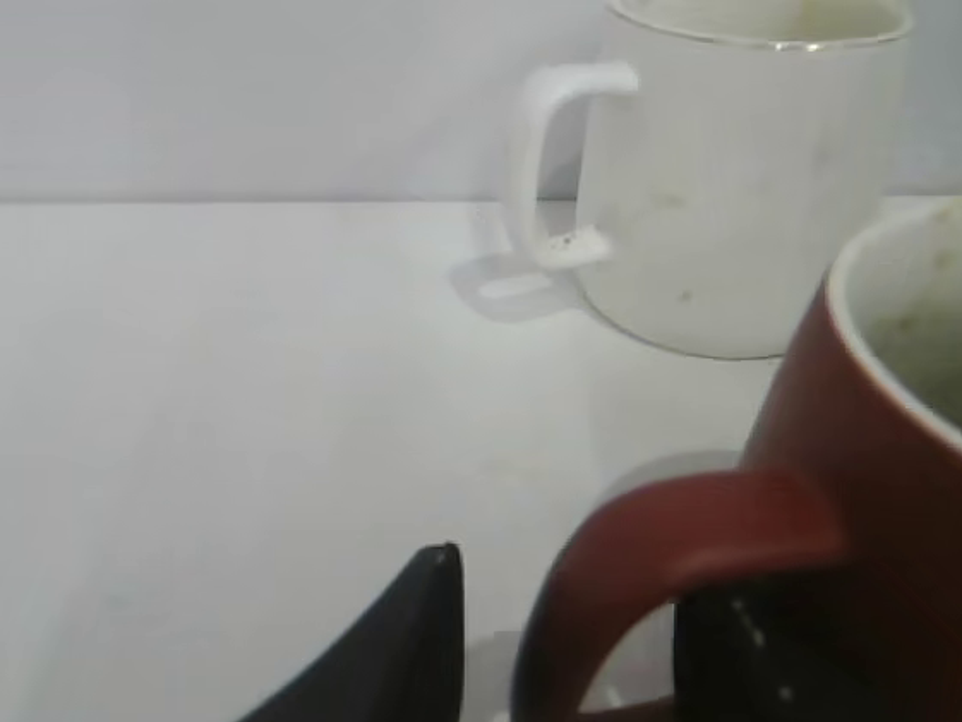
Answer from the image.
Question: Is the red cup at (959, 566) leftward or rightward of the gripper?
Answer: Right.

